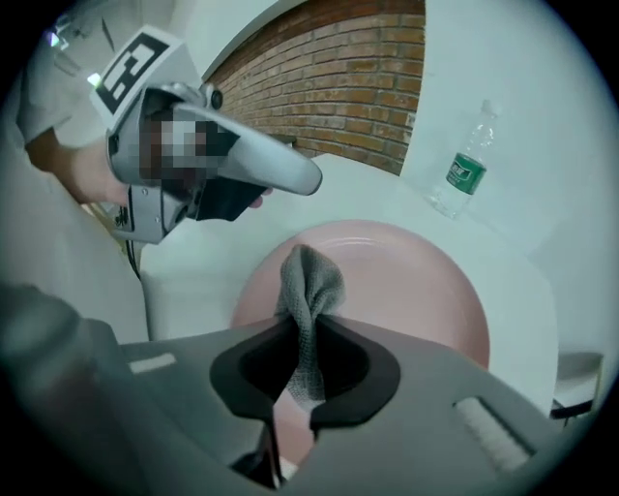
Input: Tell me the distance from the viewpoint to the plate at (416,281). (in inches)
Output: 5.7 in
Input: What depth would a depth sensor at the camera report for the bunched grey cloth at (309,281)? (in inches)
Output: 4.3 in
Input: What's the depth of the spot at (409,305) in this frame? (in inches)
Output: 5.4 in
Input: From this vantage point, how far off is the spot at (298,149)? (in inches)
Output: 30.4 in
